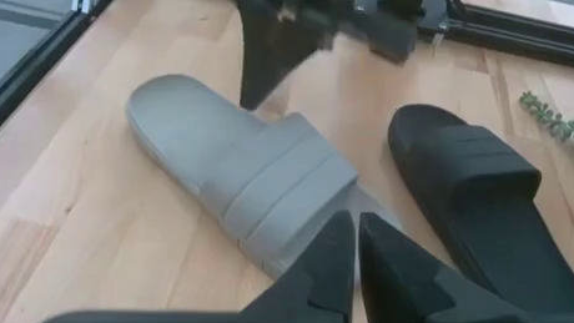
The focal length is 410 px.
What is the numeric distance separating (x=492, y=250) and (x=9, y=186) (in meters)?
0.37

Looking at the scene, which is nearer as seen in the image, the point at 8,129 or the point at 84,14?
the point at 8,129

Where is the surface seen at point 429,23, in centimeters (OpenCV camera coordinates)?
(17.9, -17.3, 50.0)

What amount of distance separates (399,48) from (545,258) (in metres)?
0.20

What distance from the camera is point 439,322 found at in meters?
0.05

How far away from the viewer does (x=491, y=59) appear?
0.51 meters

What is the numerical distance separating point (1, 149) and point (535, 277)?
42.7 cm

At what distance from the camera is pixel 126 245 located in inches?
11.74

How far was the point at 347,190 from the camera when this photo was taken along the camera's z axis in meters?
0.30

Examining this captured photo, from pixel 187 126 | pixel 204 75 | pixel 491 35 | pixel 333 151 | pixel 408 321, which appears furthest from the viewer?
pixel 491 35

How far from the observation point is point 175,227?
31.1 centimetres

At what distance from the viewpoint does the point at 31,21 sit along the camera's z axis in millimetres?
1748

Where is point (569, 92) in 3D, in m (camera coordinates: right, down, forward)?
(0.355, -0.086, 0.484)

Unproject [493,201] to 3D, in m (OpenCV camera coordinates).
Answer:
(0.166, 0.032, 0.314)

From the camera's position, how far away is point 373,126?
0.41m

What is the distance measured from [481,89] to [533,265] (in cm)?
24.5

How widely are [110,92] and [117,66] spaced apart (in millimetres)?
39

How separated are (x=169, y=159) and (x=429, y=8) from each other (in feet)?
1.26

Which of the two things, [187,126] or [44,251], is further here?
[187,126]

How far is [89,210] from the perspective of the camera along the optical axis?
0.31 meters

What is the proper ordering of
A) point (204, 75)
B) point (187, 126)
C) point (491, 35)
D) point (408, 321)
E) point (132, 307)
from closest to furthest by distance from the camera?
point (408, 321) → point (132, 307) → point (187, 126) → point (204, 75) → point (491, 35)

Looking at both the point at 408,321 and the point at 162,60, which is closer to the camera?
the point at 408,321

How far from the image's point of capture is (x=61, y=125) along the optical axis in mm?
362
